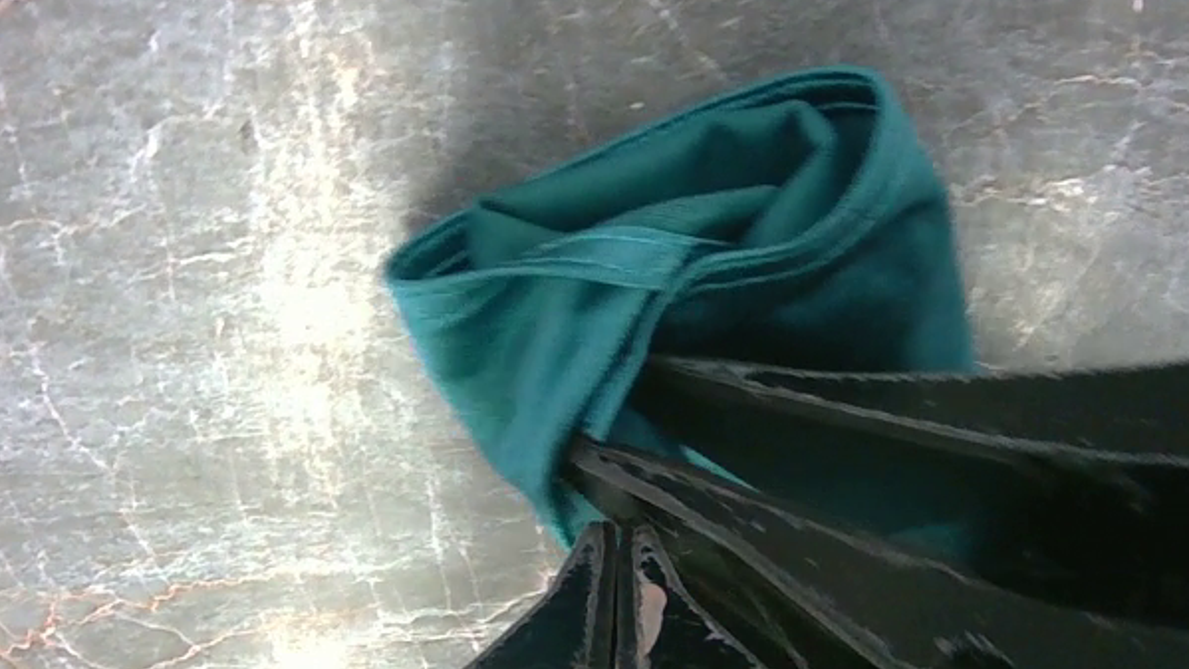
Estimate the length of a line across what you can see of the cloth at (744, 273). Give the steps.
Actual size ≈ 9.5 cm
Edges: (450, 403), (941, 188)
Size in the image = √((941 - 450)² + (403 - 188)²) = 536 px
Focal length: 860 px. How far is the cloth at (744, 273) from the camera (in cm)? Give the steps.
Depth = focal length · actual size / size in the image = 860 · 9.5 / 536 = 15.2 cm
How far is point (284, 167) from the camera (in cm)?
14.1
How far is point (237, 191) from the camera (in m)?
0.14
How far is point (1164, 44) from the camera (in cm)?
15.4
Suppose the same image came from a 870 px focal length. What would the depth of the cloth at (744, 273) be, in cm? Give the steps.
Depth = focal length · actual size / size in the image = 870 · 9.5 / 536 = 15.4 cm
